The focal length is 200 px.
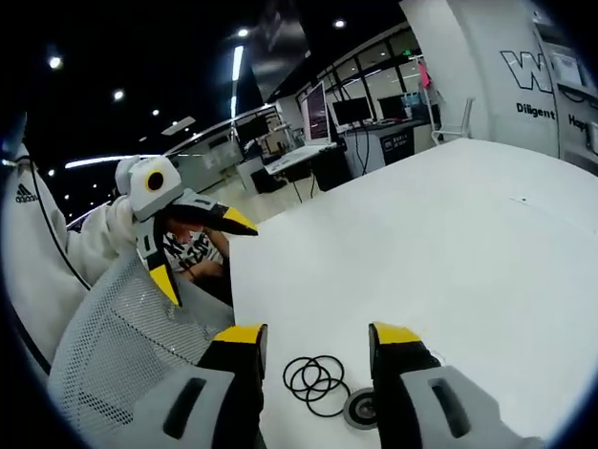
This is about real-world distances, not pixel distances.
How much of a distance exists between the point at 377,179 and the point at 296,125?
488.3 cm

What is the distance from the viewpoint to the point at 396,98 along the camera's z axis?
7.923 ft

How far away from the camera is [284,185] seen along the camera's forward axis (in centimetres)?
405.1

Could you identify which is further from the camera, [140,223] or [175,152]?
[175,152]

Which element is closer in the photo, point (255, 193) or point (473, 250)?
point (473, 250)

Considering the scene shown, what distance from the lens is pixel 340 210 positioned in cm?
46.8

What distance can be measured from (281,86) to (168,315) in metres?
0.83

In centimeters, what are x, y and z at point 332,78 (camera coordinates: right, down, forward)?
(77.9, -361.4, 401.6)

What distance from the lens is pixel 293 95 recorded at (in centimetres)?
467.8

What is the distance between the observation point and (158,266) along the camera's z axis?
0.576 ft

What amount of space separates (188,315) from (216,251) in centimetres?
73.9

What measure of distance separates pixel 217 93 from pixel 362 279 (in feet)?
16.15

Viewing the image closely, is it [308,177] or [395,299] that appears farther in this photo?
[308,177]

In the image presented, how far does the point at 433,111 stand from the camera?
177.6 centimetres

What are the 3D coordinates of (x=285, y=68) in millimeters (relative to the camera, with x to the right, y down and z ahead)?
(-57, -546, 553)

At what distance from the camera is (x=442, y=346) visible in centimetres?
13.3

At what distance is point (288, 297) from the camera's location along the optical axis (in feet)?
0.92
